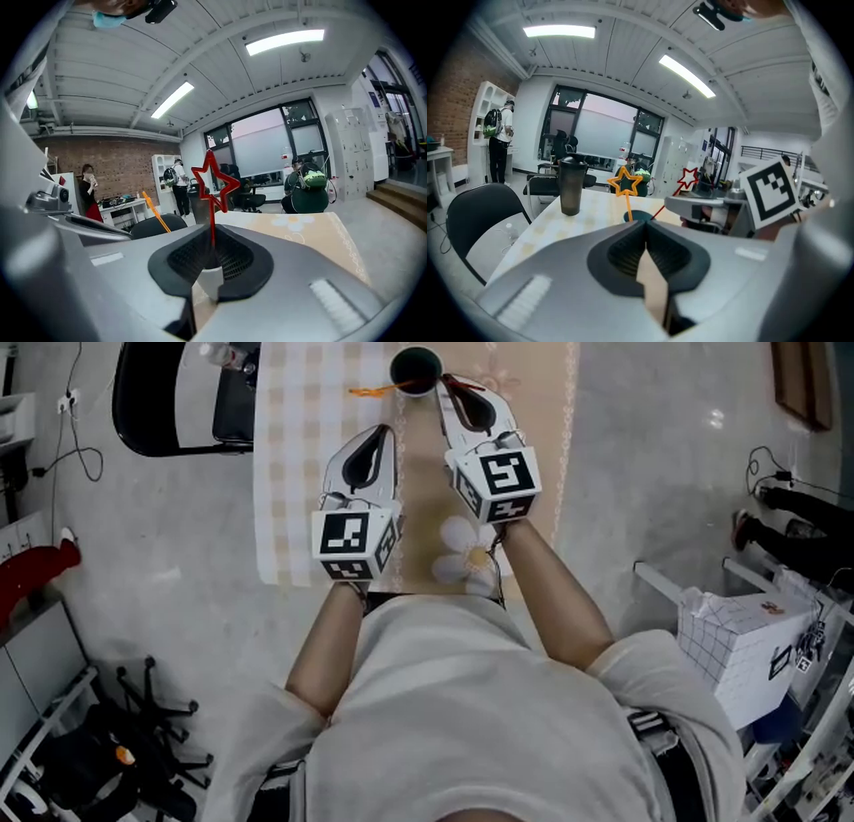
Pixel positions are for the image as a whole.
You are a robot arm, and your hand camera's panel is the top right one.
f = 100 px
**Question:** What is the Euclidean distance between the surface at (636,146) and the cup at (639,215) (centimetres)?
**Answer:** Somewhere around 301.9 cm.

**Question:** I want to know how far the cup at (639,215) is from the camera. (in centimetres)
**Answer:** Maybe 23.8 cm.

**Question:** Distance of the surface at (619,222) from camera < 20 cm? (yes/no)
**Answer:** No

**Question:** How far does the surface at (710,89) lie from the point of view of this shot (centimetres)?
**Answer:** The camera is 131.1 cm from the surface at (710,89).

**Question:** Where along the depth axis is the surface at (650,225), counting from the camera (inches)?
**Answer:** 3.9 in, roughly.

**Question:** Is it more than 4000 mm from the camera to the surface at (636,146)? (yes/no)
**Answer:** No

